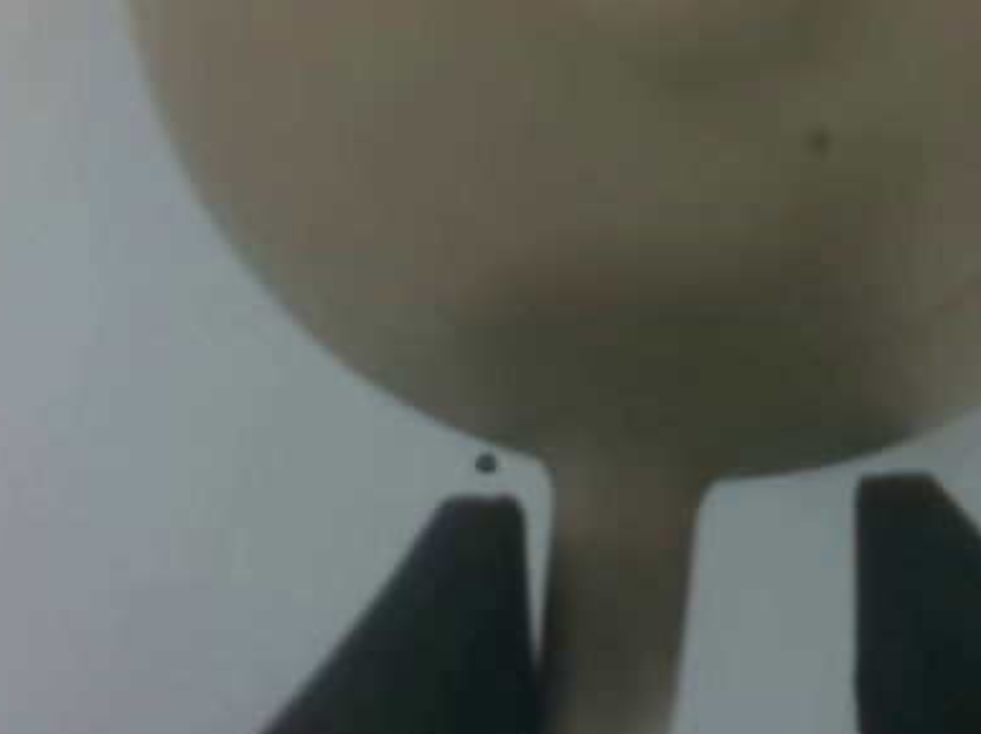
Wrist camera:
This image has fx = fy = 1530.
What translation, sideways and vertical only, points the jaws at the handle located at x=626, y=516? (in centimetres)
Correction is 0.4 cm to the left and 1.1 cm up.

